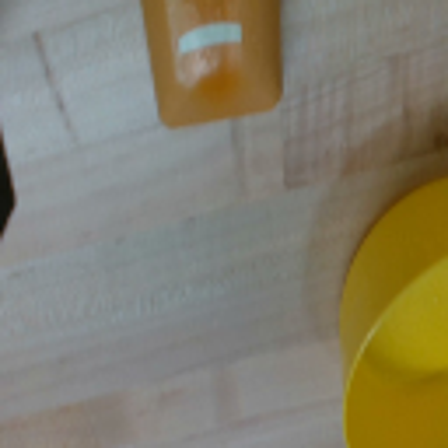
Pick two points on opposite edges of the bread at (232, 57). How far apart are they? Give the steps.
True size ≈ 4.1 cm
Edge pixels: (152, 63), (278, 55)
Size in the image = √((278 − 152)² + (63 − 55)²) = 126 px
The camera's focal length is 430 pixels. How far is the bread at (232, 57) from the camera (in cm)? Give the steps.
Distance from the camera = focal length × true size ÷ size in the image = 430 × 4.1 ÷ 126 = 14.0 cm
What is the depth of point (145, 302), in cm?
20.8
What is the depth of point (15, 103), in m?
0.165
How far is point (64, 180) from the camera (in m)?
0.179
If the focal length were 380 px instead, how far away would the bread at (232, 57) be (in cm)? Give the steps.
Distance from the camera = focal length × true size ÷ size in the image = 380 × 4.1 ÷ 126 = 12.4 cm
